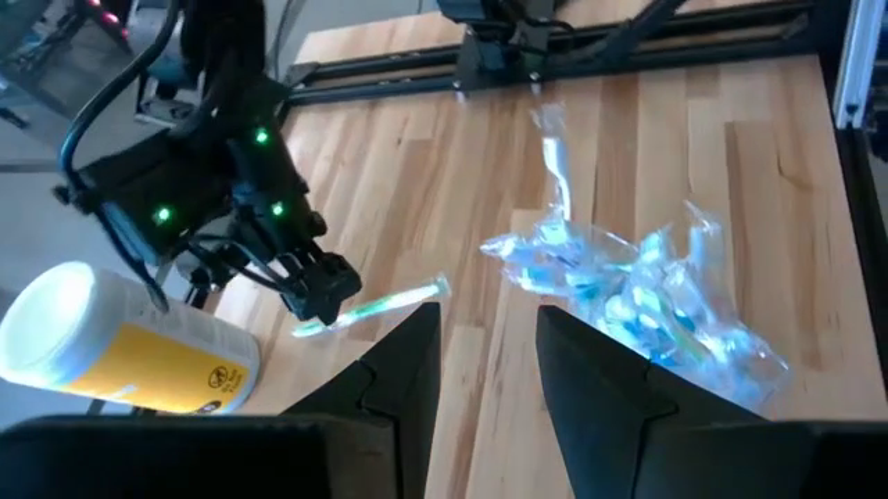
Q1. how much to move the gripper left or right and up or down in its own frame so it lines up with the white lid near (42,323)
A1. Left 34.7 centimetres / down 12.6 centimetres

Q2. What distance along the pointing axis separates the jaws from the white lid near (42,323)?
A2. About 22.8 centimetres

